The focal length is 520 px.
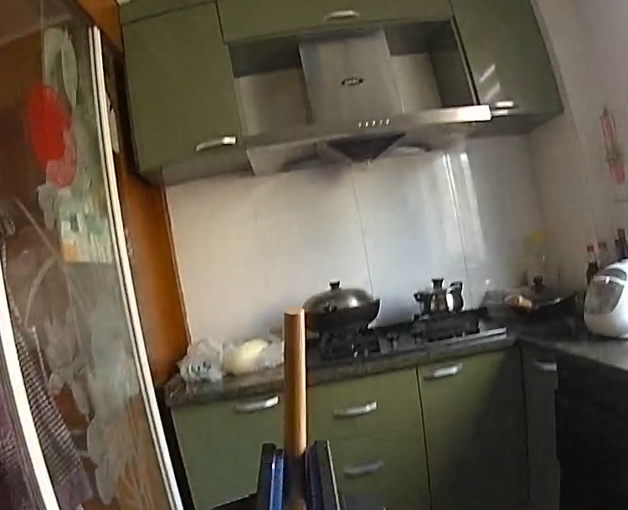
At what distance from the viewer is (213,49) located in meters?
1.938

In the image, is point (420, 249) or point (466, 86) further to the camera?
point (420, 249)

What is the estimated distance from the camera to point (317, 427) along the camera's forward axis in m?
1.734

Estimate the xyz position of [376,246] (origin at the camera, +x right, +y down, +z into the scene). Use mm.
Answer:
(280, -41, 2323)

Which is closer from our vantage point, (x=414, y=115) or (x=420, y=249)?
(x=414, y=115)

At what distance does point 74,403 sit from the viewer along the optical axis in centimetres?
107.8

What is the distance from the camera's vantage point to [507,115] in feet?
6.431

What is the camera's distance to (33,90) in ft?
3.766

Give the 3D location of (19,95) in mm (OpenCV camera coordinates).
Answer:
(-697, -416, 1067)

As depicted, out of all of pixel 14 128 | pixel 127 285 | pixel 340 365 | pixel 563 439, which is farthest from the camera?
pixel 340 365

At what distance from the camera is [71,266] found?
1.241 meters

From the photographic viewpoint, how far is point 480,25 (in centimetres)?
197.7

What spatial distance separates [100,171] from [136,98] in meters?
0.472

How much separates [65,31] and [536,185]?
2106 millimetres

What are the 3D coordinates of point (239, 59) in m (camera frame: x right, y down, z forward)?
(-0.309, -0.852, 2.110)

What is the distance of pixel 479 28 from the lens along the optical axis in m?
1.976

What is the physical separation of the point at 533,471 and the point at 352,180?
1.460m

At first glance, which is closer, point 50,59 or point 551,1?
point 50,59

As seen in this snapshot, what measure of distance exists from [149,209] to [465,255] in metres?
1.417

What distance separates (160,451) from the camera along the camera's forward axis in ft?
5.270

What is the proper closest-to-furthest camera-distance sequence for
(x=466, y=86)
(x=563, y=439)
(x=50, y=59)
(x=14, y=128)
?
(x=14, y=128)
(x=50, y=59)
(x=563, y=439)
(x=466, y=86)

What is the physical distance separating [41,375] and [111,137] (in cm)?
101.0

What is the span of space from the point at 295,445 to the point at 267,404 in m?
1.684
